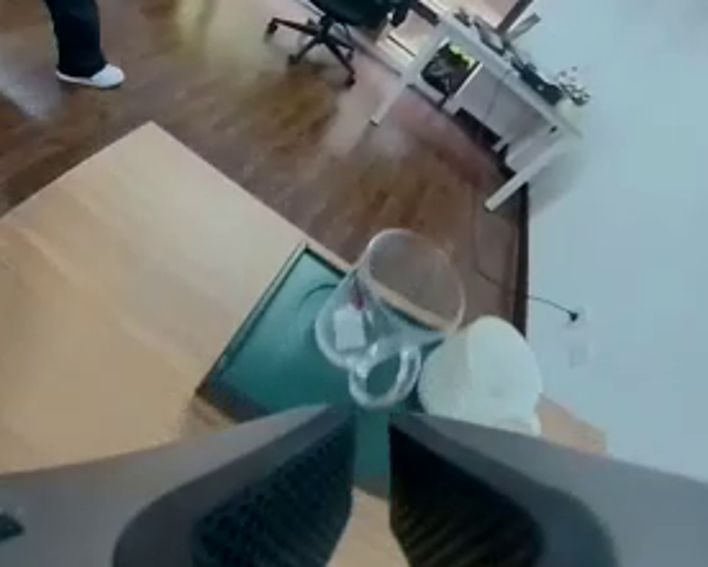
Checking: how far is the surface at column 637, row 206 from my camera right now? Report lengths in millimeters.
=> About 1447 mm.
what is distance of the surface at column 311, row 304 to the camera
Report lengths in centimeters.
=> Its depth is about 32.4 cm.
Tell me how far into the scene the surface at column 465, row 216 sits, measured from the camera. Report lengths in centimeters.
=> 221.6 cm.
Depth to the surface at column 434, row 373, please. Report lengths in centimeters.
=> The surface at column 434, row 373 sits about 31.3 cm away.
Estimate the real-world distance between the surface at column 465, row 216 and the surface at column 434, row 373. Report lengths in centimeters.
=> Looks like 204.7 cm.
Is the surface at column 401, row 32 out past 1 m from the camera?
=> Yep.
